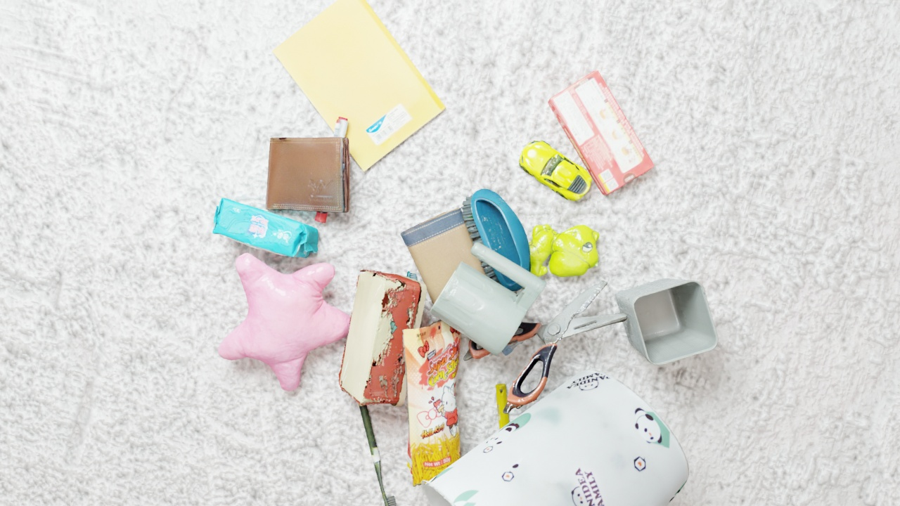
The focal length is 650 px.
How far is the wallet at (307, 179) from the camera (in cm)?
86.2
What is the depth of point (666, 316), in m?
0.793
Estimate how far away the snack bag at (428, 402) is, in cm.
85.0
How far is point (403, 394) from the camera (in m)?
0.886
